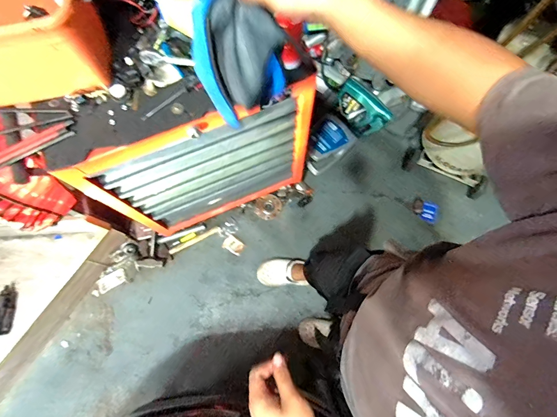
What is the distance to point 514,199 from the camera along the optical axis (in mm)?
284

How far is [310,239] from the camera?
154.9 centimetres

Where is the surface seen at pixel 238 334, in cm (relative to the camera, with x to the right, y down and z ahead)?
(-18.0, 57.2, 137.2)

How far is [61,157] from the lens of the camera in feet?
2.232

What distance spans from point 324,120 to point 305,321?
3.283 ft

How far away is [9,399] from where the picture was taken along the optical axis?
113.1cm

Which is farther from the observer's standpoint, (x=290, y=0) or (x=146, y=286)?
(x=146, y=286)

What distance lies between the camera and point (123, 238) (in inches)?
54.83

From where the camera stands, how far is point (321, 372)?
129.9cm

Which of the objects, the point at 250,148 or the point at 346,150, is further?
the point at 346,150

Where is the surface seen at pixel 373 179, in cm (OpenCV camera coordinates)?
(50.9, -15.3, 162.1)

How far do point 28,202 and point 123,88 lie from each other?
49.1 cm

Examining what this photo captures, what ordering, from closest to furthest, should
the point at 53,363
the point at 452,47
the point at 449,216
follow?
the point at 452,47 → the point at 53,363 → the point at 449,216

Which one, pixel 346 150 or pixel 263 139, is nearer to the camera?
pixel 263 139

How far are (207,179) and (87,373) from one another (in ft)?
3.150

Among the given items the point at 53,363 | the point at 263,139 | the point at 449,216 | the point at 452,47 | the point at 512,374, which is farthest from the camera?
the point at 449,216

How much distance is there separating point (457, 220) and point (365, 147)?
585 millimetres

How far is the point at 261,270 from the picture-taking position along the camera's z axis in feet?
4.533

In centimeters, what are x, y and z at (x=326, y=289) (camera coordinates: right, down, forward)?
(13.5, 22.8, 84.5)

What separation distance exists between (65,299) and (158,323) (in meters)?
0.406

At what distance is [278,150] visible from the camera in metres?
1.110

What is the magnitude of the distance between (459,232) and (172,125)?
1421mm

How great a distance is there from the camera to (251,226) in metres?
1.518
